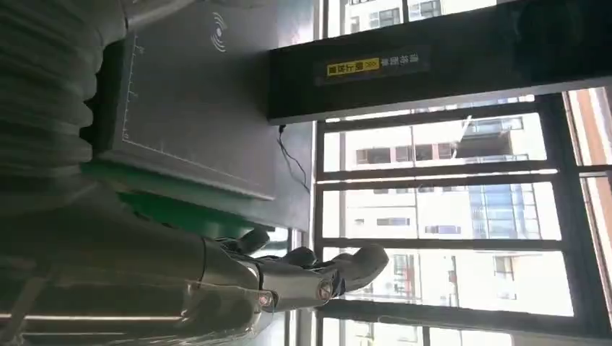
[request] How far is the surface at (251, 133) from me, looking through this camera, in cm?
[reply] The z-distance from the camera to the surface at (251, 133) is 55.1 cm.
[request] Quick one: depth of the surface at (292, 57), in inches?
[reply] In camera coordinates, the surface at (292, 57) has a depth of 23.5 in.
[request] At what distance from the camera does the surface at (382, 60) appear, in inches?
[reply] From the viewpoint of this photo, the surface at (382, 60) is 20.8 in away.
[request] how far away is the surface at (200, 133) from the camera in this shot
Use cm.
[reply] The distance from the camera to the surface at (200, 133) is 41.1 cm.
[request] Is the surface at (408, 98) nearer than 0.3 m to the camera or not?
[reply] no
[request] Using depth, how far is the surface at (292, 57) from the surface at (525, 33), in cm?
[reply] A string stretched from the surface at (292, 57) to the surface at (525, 33) would measure 37.8 cm.
